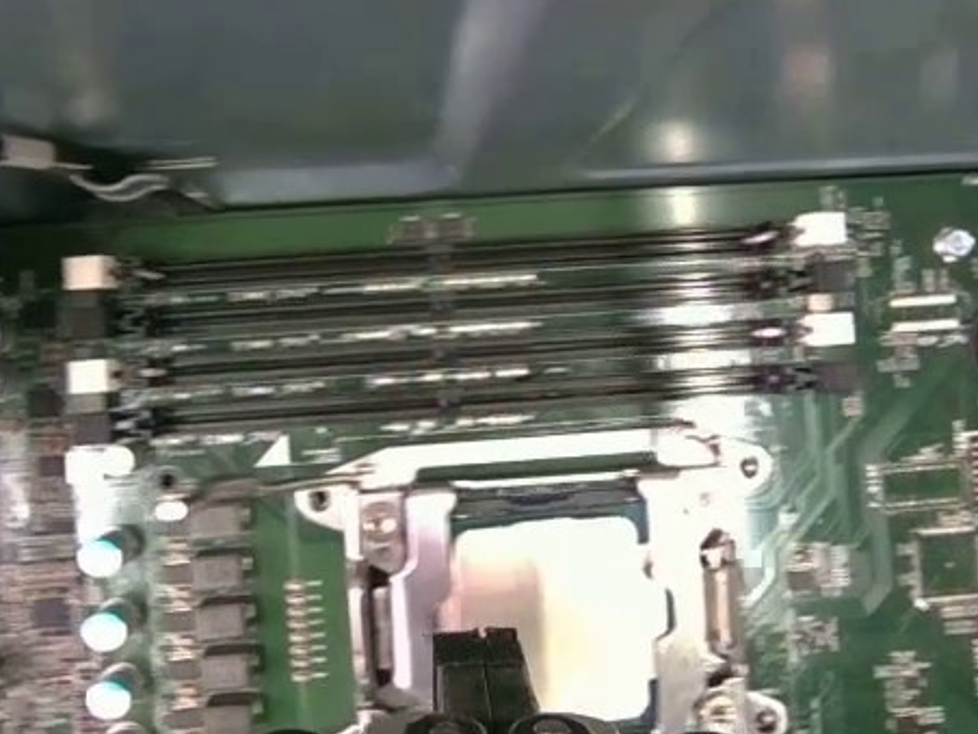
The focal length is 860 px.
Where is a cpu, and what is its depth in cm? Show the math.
Position in the image: (552, 596)
Opposite edges: (450, 592), (665, 626)
Apparent size = √((665 − 450)² + (626 − 592)²) = 218 px
Physical size ≈ 4.6 cm
Distance from the camera = focal length × physical size ÷ apparent size = 860 × 4.6 ÷ 218 = 18.1 cm
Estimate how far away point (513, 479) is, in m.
0.183
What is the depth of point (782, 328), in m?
0.184
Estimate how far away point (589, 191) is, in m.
0.188
